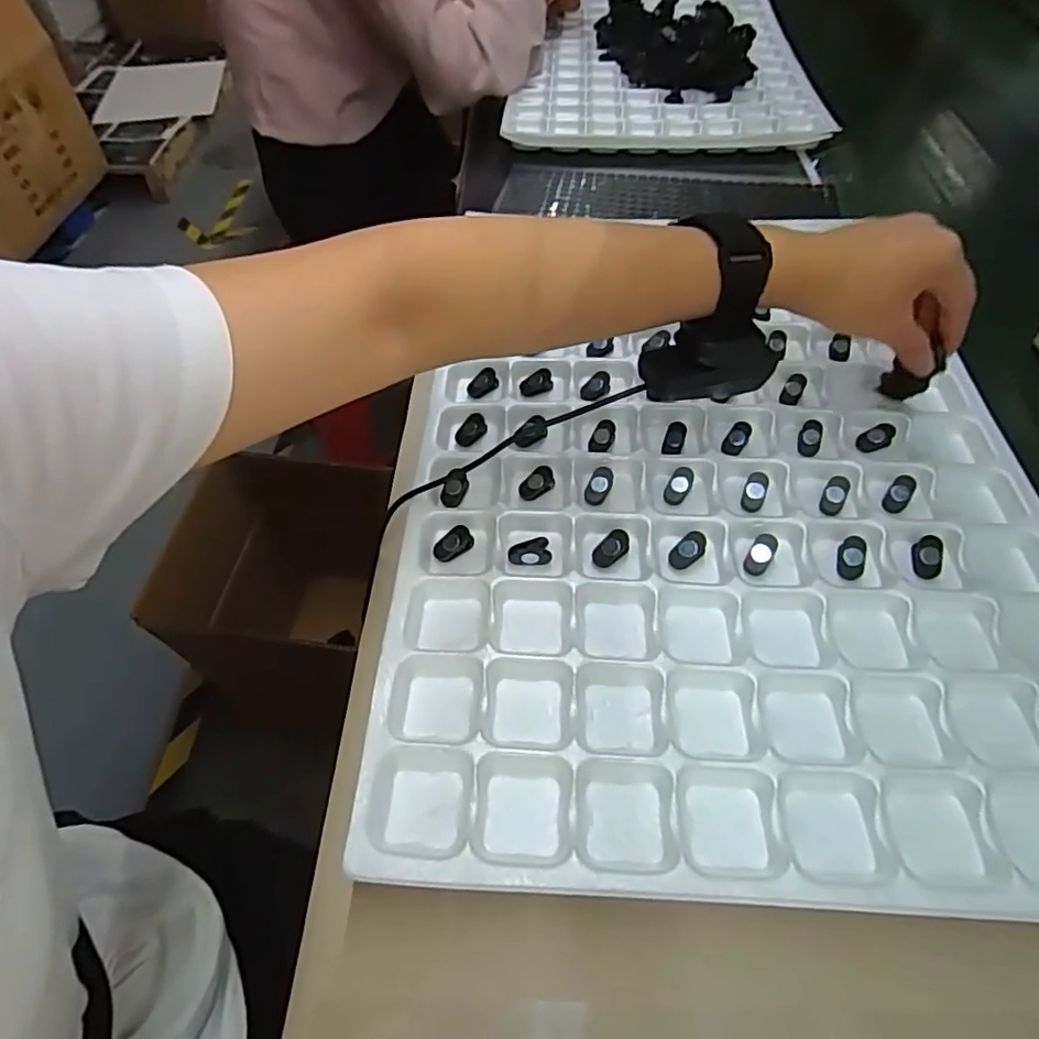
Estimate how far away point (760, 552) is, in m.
0.339
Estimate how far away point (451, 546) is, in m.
0.346
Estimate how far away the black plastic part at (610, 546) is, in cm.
34.6
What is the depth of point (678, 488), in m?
0.367
